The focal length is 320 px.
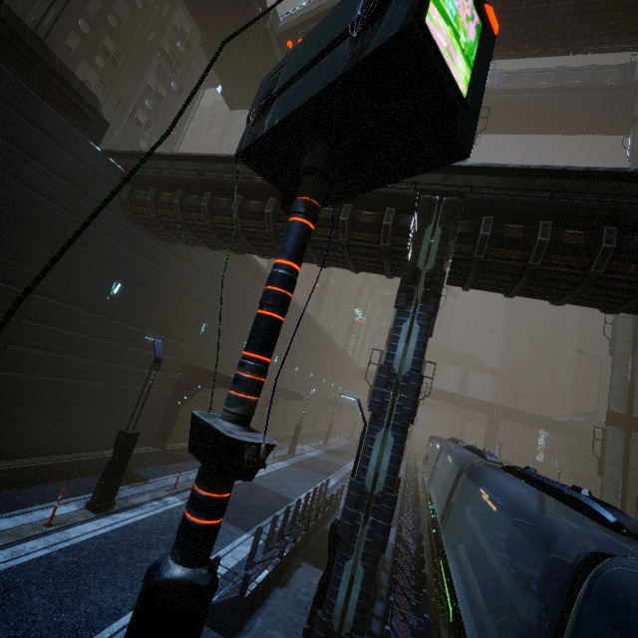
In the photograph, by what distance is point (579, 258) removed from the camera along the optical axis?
7.97m

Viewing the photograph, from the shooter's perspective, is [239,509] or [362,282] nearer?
[239,509]

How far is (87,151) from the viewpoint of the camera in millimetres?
11922

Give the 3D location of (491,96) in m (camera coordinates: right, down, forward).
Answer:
(19.25, -24.79, 35.50)

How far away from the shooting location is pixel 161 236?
47.8 ft

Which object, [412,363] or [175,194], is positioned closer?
[412,363]

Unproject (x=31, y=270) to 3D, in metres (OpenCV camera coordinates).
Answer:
(-10.14, -1.70, 11.24)

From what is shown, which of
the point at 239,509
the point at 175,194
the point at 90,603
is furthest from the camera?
the point at 239,509

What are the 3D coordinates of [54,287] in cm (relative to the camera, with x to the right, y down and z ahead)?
(-997, -118, 1202)

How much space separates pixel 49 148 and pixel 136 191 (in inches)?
110

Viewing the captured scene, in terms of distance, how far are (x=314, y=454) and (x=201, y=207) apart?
2466cm

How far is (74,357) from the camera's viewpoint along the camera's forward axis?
42.9 feet

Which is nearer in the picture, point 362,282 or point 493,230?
point 493,230

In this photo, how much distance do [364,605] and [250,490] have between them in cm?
977

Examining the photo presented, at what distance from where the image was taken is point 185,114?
95.2 feet

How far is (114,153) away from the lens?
12.7 m

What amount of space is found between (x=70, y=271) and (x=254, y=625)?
1313cm

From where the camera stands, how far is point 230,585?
326 inches

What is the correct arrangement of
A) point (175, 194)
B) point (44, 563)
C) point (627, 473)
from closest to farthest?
1. point (44, 563)
2. point (175, 194)
3. point (627, 473)

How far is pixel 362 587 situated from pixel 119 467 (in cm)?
818

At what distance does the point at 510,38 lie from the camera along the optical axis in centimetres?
1858

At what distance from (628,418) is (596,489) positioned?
32.1m

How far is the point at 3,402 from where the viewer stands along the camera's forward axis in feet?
37.0
